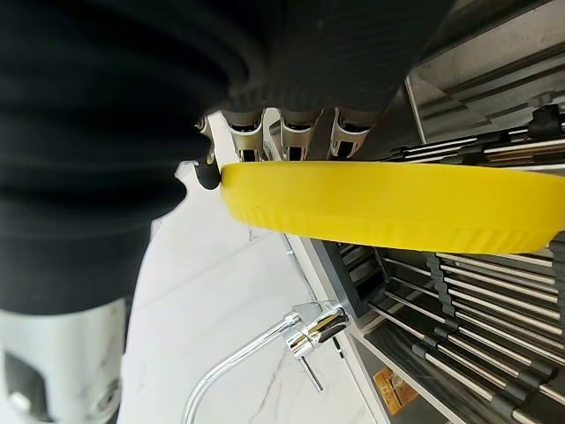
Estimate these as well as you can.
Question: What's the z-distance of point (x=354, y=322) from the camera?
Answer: 15.3 in from the camera.

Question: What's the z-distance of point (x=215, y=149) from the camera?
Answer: 15.5 in from the camera.

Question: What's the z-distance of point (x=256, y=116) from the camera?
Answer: 4.7 in from the camera.

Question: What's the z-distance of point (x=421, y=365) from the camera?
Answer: 13.2 in from the camera.

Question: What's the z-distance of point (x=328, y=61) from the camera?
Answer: 2.6 in from the camera.

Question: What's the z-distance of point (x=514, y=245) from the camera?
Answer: 3.6 in from the camera.

